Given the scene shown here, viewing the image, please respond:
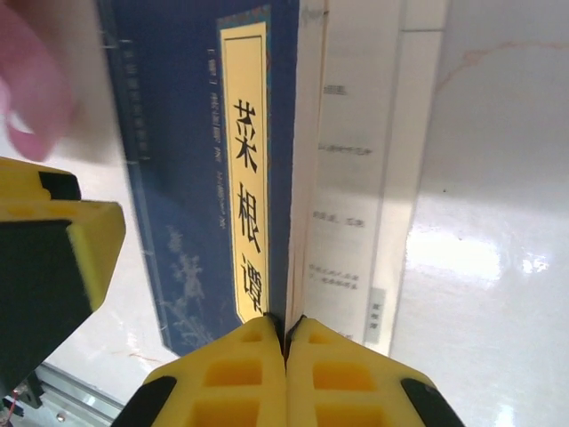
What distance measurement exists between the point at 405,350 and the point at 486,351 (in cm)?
3.1

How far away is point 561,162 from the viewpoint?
0.100 m

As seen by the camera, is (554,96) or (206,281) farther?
(206,281)

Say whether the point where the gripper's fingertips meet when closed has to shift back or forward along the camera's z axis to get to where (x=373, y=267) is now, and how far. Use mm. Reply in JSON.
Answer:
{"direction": "forward", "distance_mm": 46}

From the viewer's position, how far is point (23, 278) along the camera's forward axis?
9.6 centimetres

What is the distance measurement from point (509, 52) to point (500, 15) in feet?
0.033

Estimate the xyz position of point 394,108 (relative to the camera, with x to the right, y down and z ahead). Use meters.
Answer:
(0.036, -0.034, 0.114)

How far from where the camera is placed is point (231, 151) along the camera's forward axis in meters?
0.110

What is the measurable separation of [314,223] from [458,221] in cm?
5.3

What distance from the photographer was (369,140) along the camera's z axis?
12.1 cm

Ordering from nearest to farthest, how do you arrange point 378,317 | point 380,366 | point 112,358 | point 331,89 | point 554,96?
point 380,366, point 554,96, point 331,89, point 378,317, point 112,358

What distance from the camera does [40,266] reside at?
3.91 inches

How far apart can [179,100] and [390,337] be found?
0.130 m

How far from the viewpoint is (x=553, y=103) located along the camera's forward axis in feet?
0.315

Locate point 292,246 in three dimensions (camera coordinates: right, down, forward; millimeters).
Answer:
(2, 8, 86)

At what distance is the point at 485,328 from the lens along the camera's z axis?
130 mm

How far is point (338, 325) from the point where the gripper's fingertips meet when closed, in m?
0.072

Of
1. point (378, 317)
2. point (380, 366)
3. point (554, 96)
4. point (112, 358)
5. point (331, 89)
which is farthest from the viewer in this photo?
point (112, 358)

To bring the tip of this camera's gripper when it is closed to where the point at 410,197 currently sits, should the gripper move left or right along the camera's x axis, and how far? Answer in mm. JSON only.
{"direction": "right", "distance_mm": 44}

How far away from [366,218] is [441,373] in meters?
0.075

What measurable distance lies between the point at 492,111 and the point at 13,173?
17.9cm

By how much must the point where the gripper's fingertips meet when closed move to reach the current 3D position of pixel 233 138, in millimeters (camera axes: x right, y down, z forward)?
(-16, -57, 13)

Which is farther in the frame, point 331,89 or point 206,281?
point 206,281

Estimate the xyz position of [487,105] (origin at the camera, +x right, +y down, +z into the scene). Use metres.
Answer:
(0.061, -0.032, 0.103)

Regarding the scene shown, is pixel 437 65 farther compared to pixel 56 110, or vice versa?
pixel 56 110

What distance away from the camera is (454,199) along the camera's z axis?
11.7 cm

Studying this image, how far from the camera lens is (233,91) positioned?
10.1 centimetres
